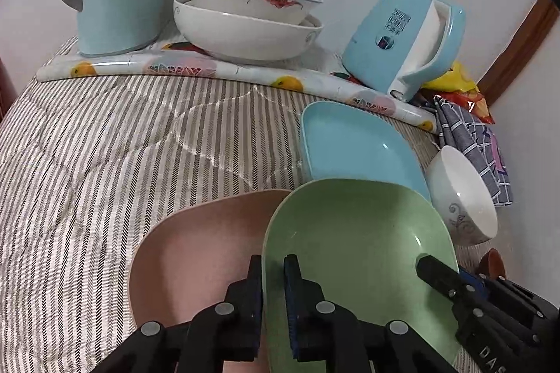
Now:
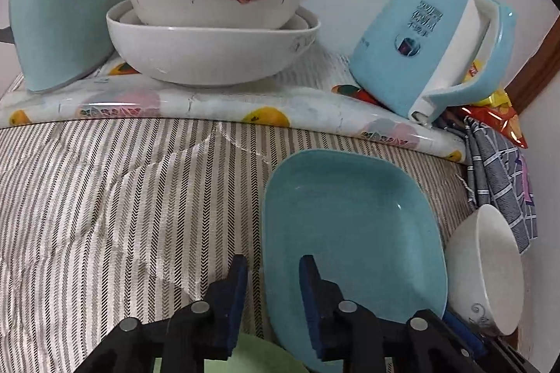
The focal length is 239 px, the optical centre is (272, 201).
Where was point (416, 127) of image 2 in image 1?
[393, 100]
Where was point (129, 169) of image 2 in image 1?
[193, 105]
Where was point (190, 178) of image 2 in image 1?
[240, 114]
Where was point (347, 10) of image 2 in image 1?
[340, 18]
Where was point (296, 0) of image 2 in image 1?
[307, 9]
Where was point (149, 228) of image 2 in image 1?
[212, 139]
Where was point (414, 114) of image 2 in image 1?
[392, 92]
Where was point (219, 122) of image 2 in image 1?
[254, 85]
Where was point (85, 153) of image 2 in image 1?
[151, 96]
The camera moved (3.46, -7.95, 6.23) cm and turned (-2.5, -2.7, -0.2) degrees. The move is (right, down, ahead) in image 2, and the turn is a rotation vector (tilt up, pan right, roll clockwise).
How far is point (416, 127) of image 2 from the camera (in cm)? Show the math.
In image 1: (393, 100)
Lens distortion: too large to triangulate
Depth by eye ~ 21.2 cm
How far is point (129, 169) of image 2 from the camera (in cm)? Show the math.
In image 1: (193, 105)
Lens distortion: too large to triangulate
Depth by eye ~ 14.7 cm
